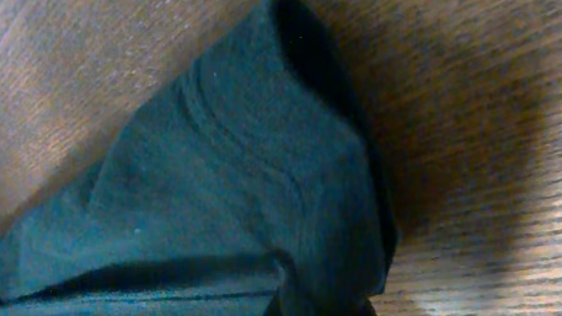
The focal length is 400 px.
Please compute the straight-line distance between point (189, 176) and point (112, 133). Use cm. approx. 3.3 cm
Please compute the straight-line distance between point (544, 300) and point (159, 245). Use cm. approx. 10.1 cm
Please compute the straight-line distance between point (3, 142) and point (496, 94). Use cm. approx. 17.0 cm
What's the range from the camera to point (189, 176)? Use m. approx. 0.103 m
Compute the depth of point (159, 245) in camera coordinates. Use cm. approx. 12.4 cm
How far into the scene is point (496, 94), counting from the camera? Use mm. approx. 61 mm
